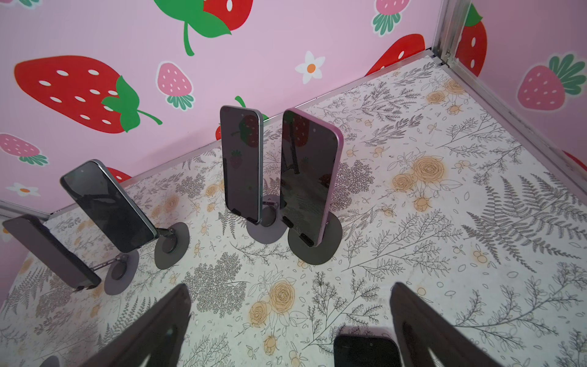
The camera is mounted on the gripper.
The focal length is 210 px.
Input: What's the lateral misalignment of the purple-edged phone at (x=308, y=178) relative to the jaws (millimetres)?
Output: 22 millimetres to the right or so.
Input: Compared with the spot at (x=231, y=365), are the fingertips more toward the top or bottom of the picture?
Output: The fingertips are closer to the top edge than the spot at (x=231, y=365).
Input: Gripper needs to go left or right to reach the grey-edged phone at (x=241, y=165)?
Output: Easy: left.
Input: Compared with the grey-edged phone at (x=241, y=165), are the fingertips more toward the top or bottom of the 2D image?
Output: The fingertips are closer to the bottom edge than the grey-edged phone at (x=241, y=165).
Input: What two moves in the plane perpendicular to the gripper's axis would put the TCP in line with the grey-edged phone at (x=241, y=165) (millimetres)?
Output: Move 63 millimetres to the left and 23 millimetres down.
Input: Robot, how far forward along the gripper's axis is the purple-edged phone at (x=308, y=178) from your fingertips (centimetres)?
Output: Roughly 12.9 centimetres ahead of the tips.
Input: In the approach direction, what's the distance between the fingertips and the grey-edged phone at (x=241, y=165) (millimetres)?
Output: Looks like 195 millimetres.
